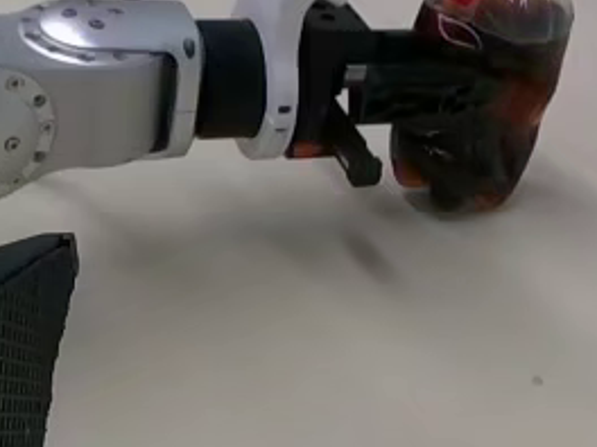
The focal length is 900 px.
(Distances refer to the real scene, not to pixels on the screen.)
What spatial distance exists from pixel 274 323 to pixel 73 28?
0.431 ft

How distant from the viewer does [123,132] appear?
1.048ft

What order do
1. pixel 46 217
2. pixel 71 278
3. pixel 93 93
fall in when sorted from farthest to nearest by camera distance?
1. pixel 46 217
2. pixel 93 93
3. pixel 71 278

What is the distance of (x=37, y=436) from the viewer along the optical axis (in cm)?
9.0

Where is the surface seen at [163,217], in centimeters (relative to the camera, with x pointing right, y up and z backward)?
(-5.9, 0.3, -39.0)

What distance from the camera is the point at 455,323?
34.7 centimetres

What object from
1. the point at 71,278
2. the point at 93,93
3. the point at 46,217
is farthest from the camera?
the point at 46,217

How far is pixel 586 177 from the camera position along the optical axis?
429mm

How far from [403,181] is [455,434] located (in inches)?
5.39

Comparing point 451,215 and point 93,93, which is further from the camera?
point 451,215

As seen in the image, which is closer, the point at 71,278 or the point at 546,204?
the point at 71,278

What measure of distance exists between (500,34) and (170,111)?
0.446 feet

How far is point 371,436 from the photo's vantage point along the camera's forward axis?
0.991 feet

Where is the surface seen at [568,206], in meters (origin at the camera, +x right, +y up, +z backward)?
(0.123, 0.008, -0.410)

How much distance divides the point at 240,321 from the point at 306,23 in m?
0.115

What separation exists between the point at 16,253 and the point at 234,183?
323mm

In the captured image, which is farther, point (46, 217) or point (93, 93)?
point (46, 217)

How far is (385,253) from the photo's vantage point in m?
0.378

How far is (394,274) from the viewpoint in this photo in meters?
0.369

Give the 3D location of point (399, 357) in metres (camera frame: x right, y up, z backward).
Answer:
(0.037, -0.049, -0.332)

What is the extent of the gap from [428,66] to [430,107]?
0.064 ft

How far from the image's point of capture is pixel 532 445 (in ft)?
0.992

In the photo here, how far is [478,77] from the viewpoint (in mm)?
366
